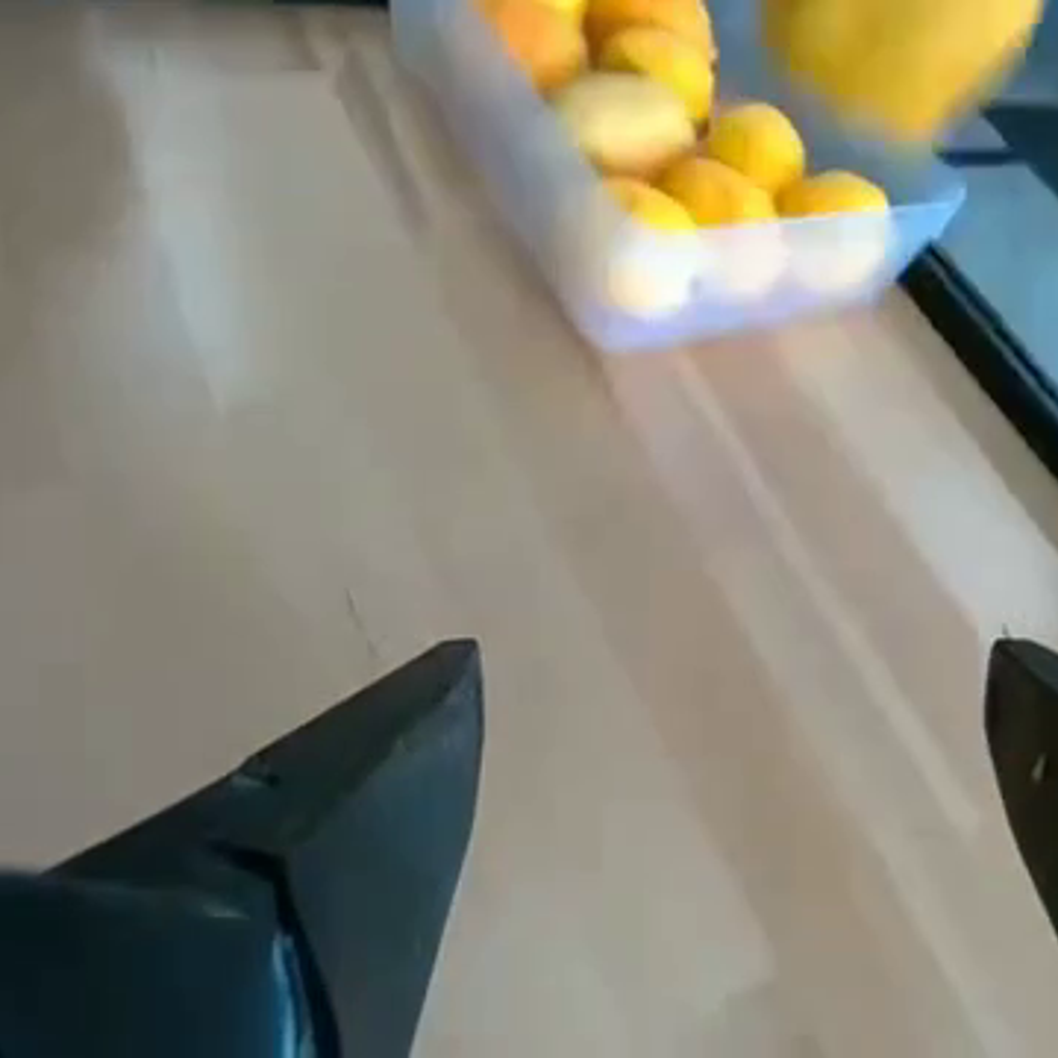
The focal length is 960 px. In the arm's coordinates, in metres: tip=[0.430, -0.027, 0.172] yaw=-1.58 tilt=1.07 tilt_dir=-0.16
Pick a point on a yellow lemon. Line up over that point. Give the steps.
Yellow lemon: at (756, 145)
Spot straight below the gripper: (506, 1025)
Offset right in the picture ≈ 0.071 m
Offset up in the picture ≈ 0.361 m
Picture right, in the arm's axes = (cos(yaw), sin(yaw)) = (cos(-1.58), sin(-1.58)) = (-0.009, -1.000)
Picture up, in the arm's axes = (-sin(yaw), cos(yaw)) = (1.000, -0.009)
Move = offset right * picture right + offset up * picture up = 0.071 * (-0.009, -1.000) + 0.361 * (1.000, -0.009) = (0.360, -0.074) m
New position = tip + move = (0.430, -0.027) + (0.360, -0.074) = (0.790, -0.101) m
Length of the move = sqrt(0.360^2 + (-0.074)^2) = 0.368 m
Lined up before moving (within 0.02 m)? 0.368 >= 0.02, so no
